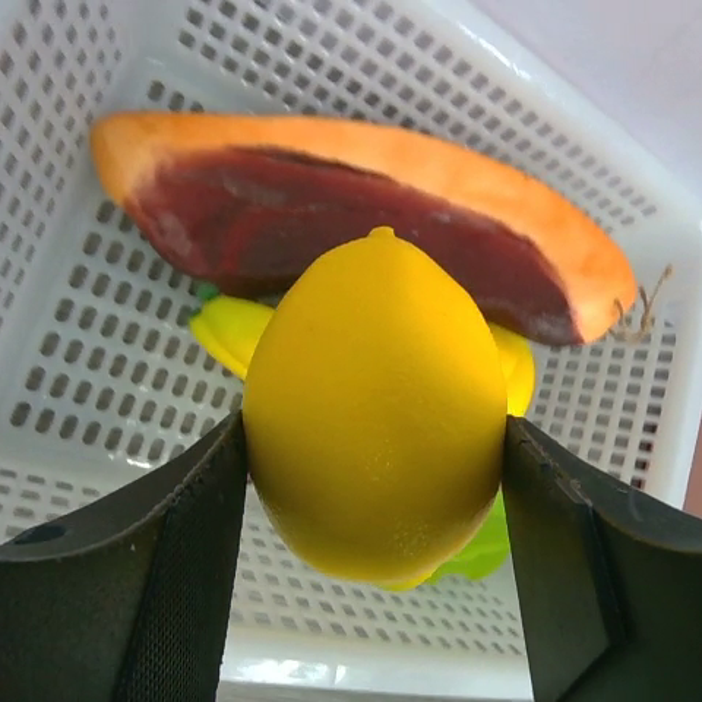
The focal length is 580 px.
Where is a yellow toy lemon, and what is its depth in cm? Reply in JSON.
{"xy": [373, 410], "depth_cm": 12.0}
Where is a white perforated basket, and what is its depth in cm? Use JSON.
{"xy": [70, 379], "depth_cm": 24.8}
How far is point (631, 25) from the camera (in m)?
0.228
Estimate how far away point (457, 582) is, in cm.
29.7
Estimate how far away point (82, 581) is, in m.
0.062
